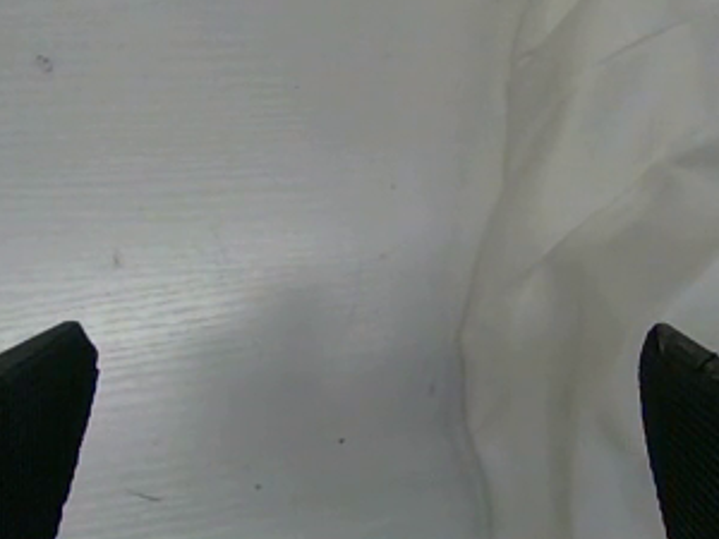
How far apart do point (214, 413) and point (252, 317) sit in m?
0.039

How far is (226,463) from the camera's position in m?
0.360

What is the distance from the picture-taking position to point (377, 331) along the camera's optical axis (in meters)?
0.368

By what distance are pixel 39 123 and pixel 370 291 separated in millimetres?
142

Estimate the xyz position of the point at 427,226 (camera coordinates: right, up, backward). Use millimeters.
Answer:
(27, 17, -372)

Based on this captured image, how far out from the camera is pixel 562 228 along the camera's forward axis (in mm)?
376

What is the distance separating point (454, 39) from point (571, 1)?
0.170 feet

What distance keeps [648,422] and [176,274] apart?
25.1 centimetres

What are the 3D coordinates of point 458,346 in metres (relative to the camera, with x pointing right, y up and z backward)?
(0.039, -0.030, -0.370)

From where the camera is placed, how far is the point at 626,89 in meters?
0.373

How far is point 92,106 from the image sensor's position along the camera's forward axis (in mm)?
365

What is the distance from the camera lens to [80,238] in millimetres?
361

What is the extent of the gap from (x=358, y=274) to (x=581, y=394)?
3.96 inches

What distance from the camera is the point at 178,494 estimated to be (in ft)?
1.175

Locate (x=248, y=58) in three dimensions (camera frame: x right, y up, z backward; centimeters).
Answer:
(-4.4, 8.3, -37.1)

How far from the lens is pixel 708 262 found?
375mm

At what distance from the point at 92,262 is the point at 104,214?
0.062 ft

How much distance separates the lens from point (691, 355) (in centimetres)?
12.5
